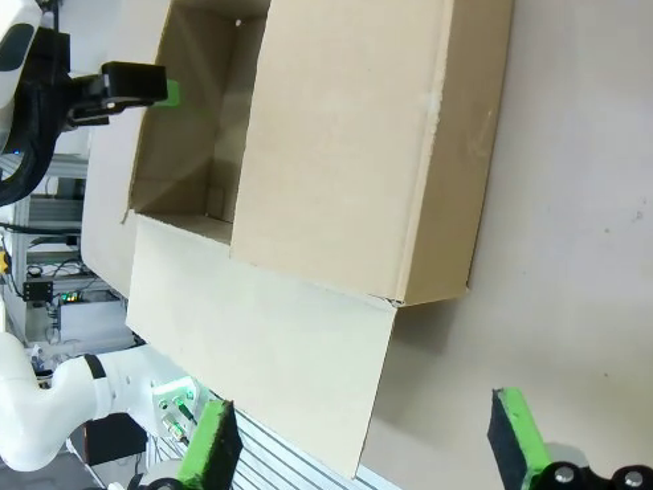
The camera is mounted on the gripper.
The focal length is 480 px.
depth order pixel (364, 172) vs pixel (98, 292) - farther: pixel (98, 292)
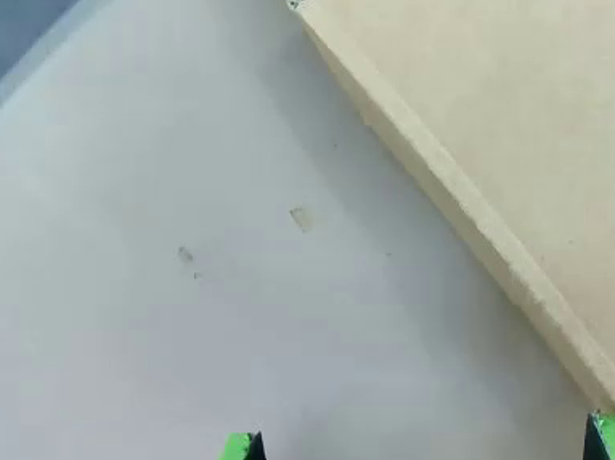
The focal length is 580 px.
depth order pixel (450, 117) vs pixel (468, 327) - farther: pixel (468, 327)
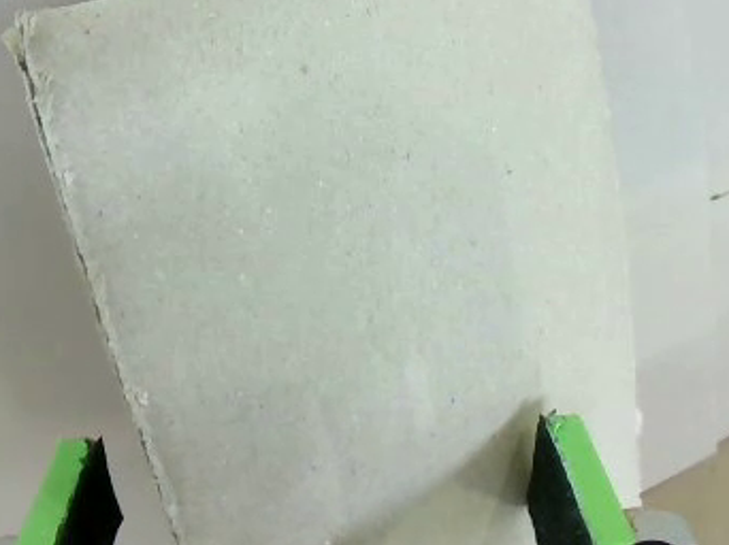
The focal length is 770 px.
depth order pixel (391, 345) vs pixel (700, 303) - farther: pixel (700, 303)
